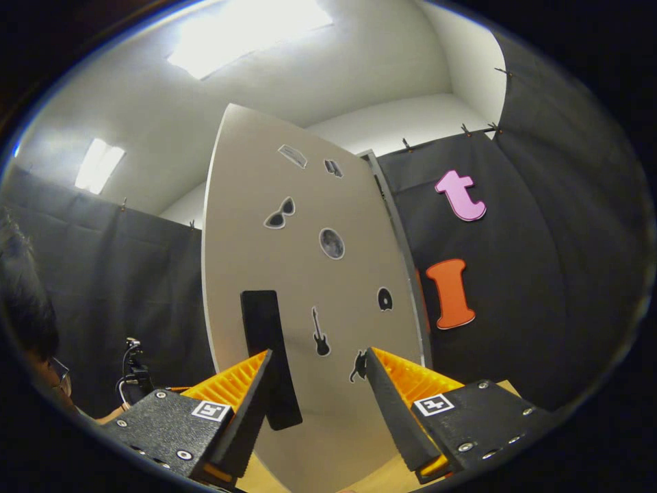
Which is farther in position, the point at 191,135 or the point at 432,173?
the point at 191,135

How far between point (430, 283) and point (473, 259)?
0.156 meters

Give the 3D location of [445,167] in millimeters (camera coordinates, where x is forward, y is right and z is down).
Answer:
(653, 417, -316)

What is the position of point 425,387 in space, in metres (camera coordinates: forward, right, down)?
(0.078, 0.048, 0.076)

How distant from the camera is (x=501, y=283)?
479mm

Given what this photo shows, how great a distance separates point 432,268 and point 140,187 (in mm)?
2713

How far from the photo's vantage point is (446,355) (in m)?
0.497

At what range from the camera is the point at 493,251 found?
1.692 ft

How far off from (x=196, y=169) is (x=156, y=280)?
65.60 inches

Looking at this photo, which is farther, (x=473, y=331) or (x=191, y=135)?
(x=191, y=135)

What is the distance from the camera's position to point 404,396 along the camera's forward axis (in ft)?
0.247

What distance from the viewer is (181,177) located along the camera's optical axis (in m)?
1.900

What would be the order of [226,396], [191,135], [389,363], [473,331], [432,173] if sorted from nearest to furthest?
[226,396] < [389,363] < [473,331] < [432,173] < [191,135]

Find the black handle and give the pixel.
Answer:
(267, 329)

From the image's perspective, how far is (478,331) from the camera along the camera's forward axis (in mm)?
475

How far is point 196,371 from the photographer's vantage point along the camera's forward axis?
0.747 meters

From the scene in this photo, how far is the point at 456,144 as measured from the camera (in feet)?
2.131

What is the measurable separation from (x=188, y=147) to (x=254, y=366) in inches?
89.42
